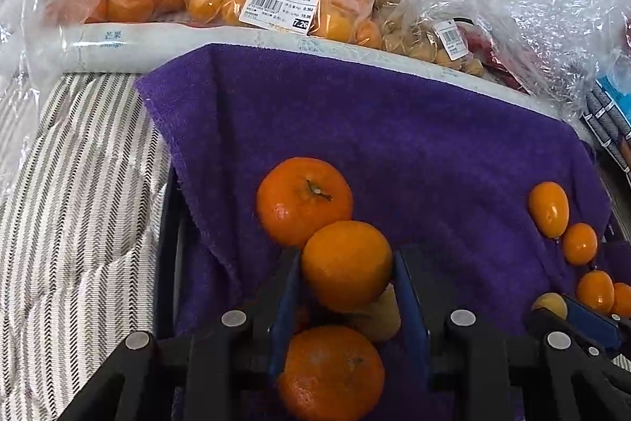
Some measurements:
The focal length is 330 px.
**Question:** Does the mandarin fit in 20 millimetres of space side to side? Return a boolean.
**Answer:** False

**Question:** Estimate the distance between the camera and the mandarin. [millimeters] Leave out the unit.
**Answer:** 105

